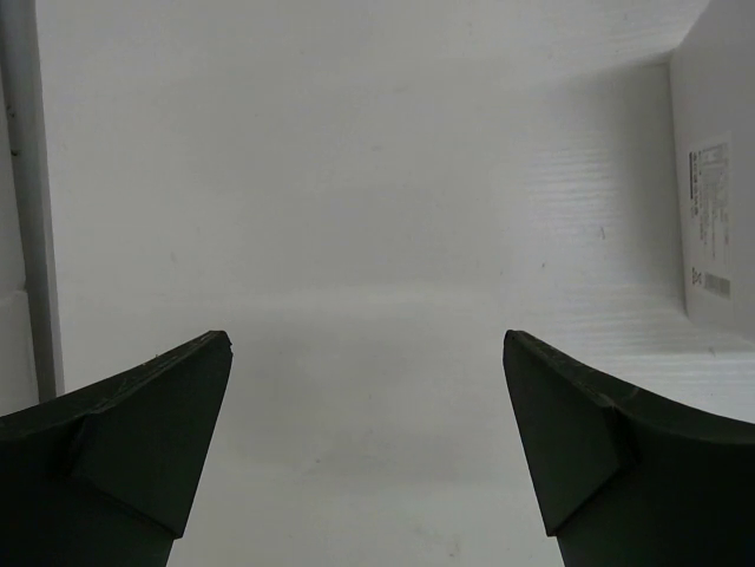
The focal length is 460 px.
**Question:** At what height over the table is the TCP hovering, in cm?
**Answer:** 12.2 cm

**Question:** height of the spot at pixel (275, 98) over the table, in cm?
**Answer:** 0.0 cm

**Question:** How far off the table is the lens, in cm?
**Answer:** 26.5 cm

